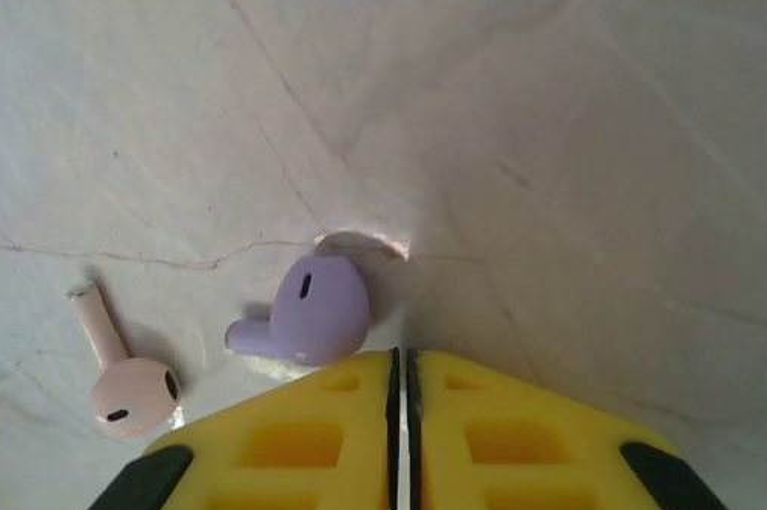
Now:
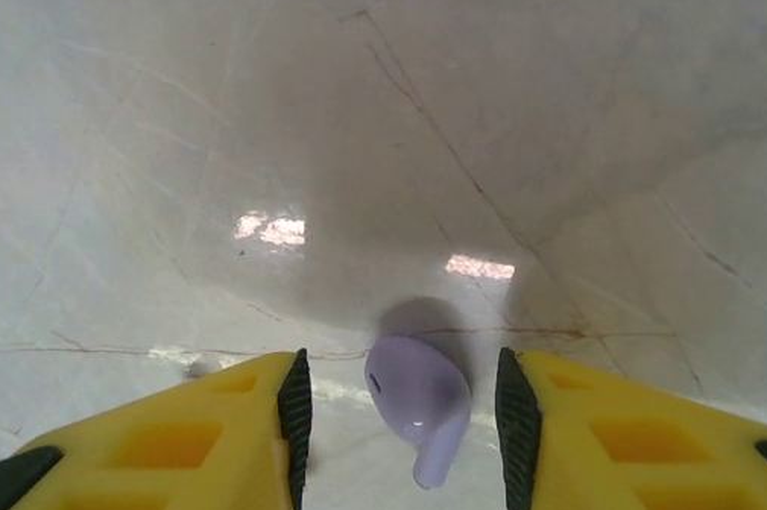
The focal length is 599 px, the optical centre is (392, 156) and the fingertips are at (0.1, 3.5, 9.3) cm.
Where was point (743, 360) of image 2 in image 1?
[551, 296]
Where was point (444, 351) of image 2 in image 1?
[278, 265]
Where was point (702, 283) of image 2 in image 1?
[498, 198]
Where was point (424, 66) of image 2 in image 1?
out of view
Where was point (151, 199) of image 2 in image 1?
[50, 100]
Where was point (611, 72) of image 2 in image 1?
out of view
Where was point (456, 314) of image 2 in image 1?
[284, 225]
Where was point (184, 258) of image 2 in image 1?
[77, 159]
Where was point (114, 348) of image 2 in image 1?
[36, 247]
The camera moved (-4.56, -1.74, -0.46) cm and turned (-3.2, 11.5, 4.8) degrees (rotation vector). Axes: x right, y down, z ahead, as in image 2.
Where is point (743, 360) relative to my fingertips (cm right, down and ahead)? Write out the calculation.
Match in image 1: (551, 296)
Lens distortion: small
Corrected for the turn = (551, 296) rotated by (3.2, -11.5, -4.8) degrees = (436, 249)
Shift in x = 436 - 743 = -307 px
Pixels from centre = 436 - 392 = 44 px
Depth = (focal length × move right - pixels from centre × move ahead) / shift = (599 × (-4.56) - 44 × (-0.46)) / (-307) = (-2731.44 - (-20.24)) / (-307) = -2711.2 / (-307) = 8.8 cm
Right of the camera = (x - centre x) × depth / focal length = (743 - 392) × 8.8 / 599 = 5.2 cm
Down from the camera = (y - centre y) × depth / focal length = (360 - 156) × 8.8 / 599 = 3.0 cm
From the fingertips = (right, down, depth) - fingertips = (5.2, 3.0, 8.8) - (0.1, 3.5, 9.3) = (5.1, -0.5, -0.5) cm
Would the fingertips close on that exact spot? no
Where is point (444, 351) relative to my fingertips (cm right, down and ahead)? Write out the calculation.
Match in image 1: (278, 265)
Lens distortion: small
Corrected for the turn = (278, 265) rotated by (3.2, -11.5, -4.8) degrees = (157, 251)
Shift in x = 157 - 444 = -287 px
Pixels from centre = 157 - 392 = -235 px
Depth = (focal length × move right - pixels from centre × move ahead) / shift = (599 × (-4.56) - (-235) × (-0.46)) / (-287) = (-2731.44 - 108.1) / (-287) = -2839.54 / (-287) = 9.9 cm
Right of the camera = (x - centre x) × depth / focal length = (444 - 392) × 9.9 / 599 = 0.9 cm
Down from the camera = (y - centre y) × depth / focal length = (351 - 156) × 9.9 / 599 = 3.2 cm
From the fingertips = (right, down, depth) - fingertips = (0.9, 3.2, 9.9) - (0.1, 3.5, 9.3) = (0.8, -0.3, 0.6) cm
Would the fingertips close on that exact spot? maybe
